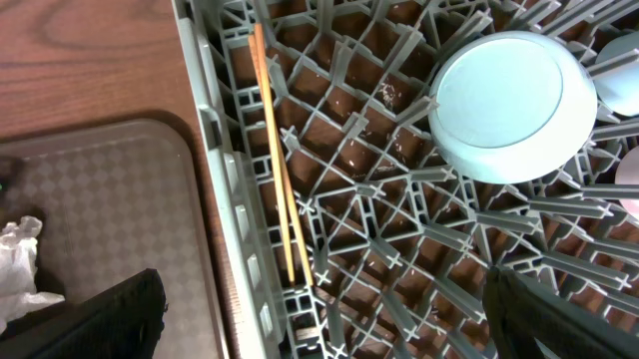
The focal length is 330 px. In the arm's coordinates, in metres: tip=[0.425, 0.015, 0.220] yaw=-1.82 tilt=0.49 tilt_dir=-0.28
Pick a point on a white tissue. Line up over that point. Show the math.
White tissue: at (23, 300)
Where the gripper would land: (314, 228)
Offset right in the picture ≈ -0.273 m
Offset up in the picture ≈ -0.070 m
Picture right, in the arm's axes = (cos(yaw), sin(yaw)) = (cos(-1.82), sin(-1.82)) = (-0.247, -0.969)
Picture up, in the arm's axes = (-sin(yaw), cos(yaw)) = (0.969, -0.247)
Move = offset right · picture right + offset up · picture up = -0.273 · (-0.247, -0.969) + (-0.070) · (0.969, -0.247) = (0.000, 0.282) m
New position = tip + move = (0.425, 0.015) + (0.000, 0.282) = (0.425, 0.297) m
Distance to move = √(0.000² + 0.282²) = 0.282 m
Lined up to begin with (within 0.02 m)? 0.282 ≥ 0.02, so no
